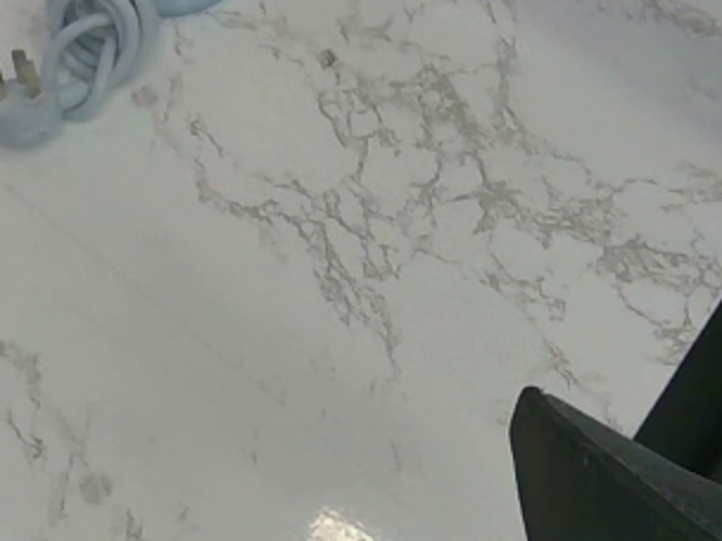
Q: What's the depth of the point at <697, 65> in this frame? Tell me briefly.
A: The scene depth at the point at <697, 65> is 53.2 centimeters.
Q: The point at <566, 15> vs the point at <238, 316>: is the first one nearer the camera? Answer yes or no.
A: No.
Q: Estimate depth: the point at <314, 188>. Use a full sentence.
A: In this image, the depth of the point at <314, 188> is roughly 45.3 centimeters.
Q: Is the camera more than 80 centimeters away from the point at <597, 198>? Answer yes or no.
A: No.
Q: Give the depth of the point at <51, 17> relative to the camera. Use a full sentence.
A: Measured from the camera, the point at <51, 17> is 43.3 centimeters away.
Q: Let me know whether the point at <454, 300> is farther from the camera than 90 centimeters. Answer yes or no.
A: No.
